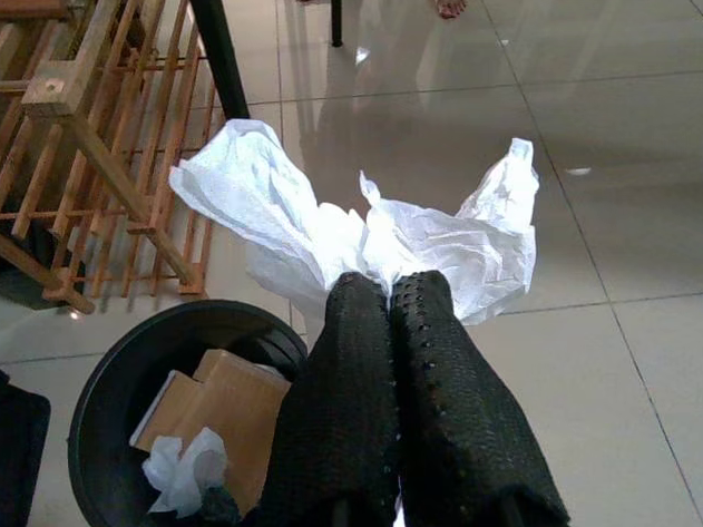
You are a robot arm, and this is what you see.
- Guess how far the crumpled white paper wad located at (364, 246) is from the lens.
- Around 4.3 inches.
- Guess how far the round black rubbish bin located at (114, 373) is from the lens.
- Around 18.5 inches.
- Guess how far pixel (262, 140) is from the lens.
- Around 4.5 inches.
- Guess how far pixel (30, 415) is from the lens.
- Around 24.7 inches.
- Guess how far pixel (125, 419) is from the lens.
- Around 19.7 inches.
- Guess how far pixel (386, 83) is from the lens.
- Around 37.8 inches.
